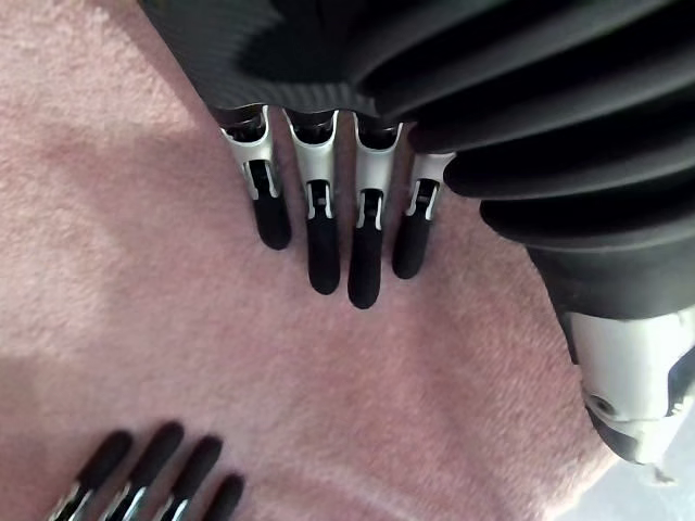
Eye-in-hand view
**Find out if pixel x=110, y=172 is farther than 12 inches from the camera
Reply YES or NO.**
NO

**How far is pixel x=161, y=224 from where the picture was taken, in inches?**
I'd estimate 5.0 inches.

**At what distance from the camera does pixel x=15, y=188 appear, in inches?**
I'd say 4.7 inches.

